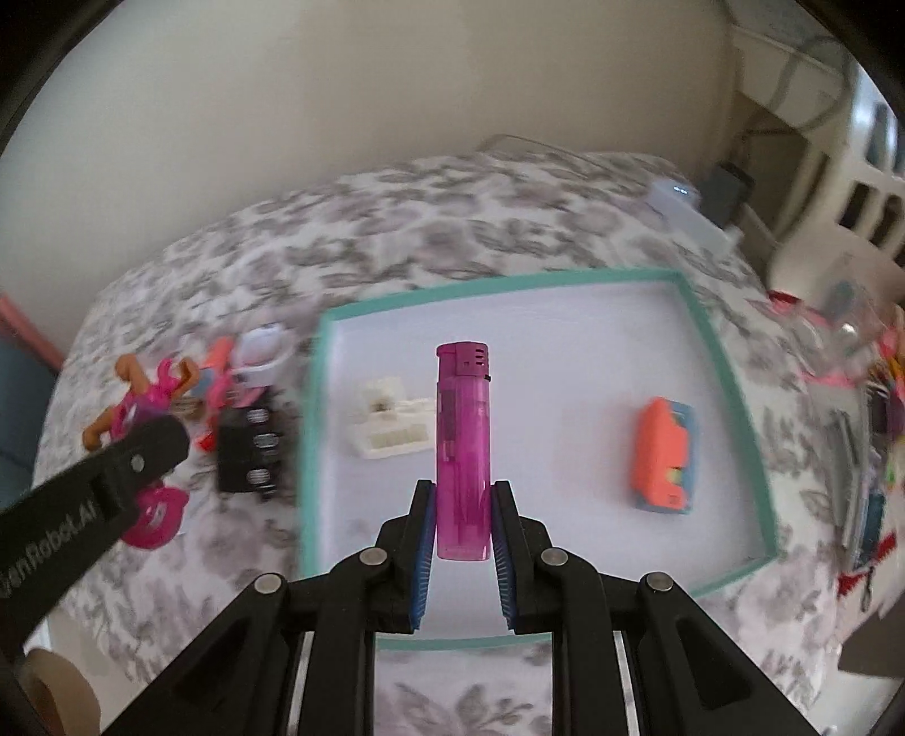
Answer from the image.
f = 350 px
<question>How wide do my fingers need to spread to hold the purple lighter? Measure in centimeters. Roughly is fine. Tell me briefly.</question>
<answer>Around 2 centimetres across.</answer>
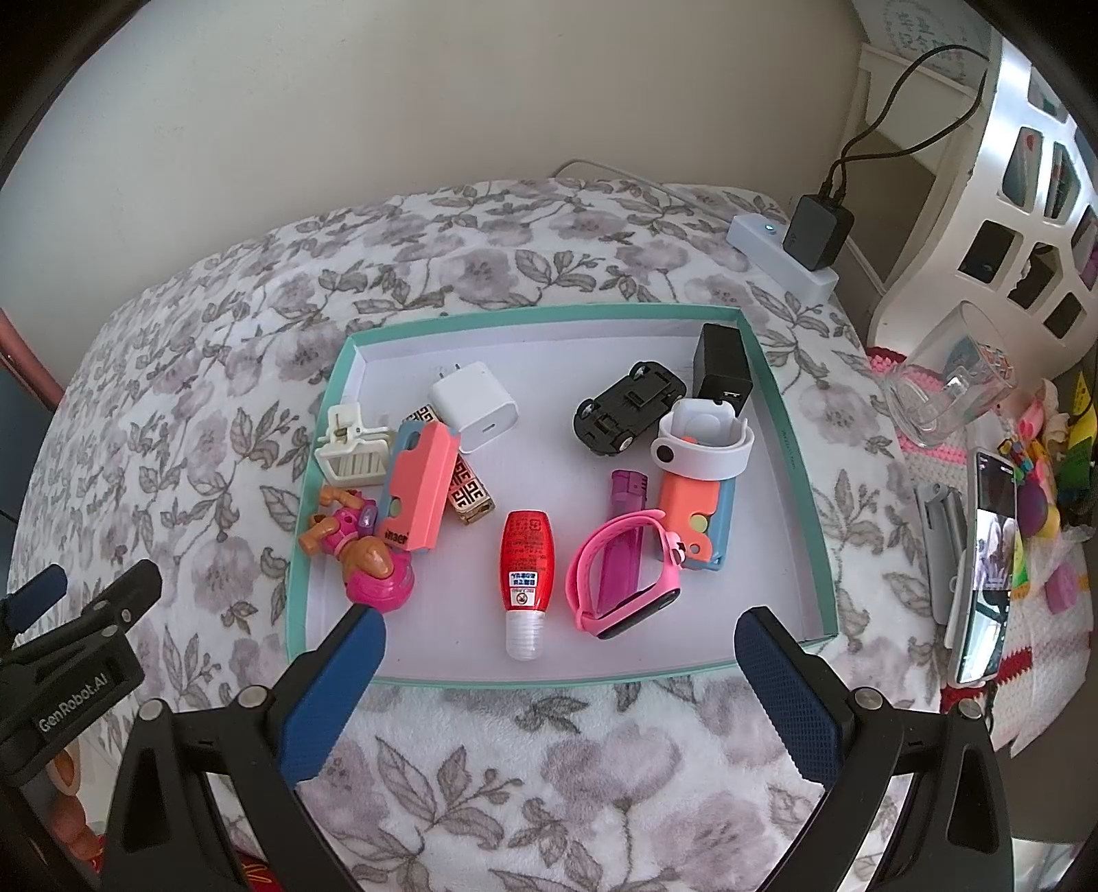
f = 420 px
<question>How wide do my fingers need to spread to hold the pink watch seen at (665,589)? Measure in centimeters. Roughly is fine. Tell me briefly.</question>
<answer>Around 6 centimetres across.</answer>
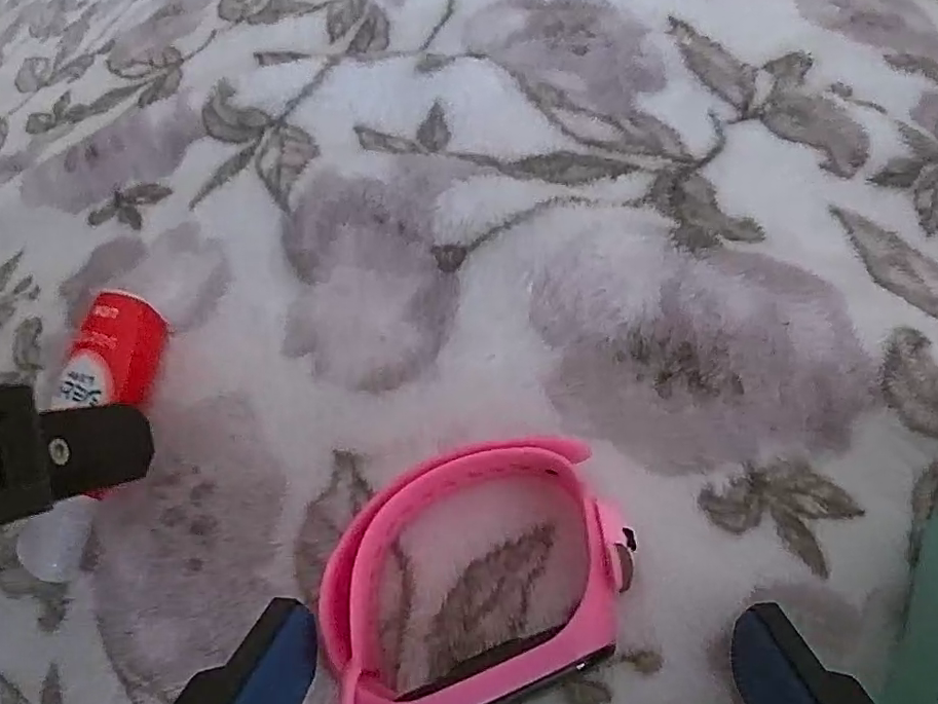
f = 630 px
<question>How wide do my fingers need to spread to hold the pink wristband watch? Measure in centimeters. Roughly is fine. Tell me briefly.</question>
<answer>Around 6 centimetres across.</answer>
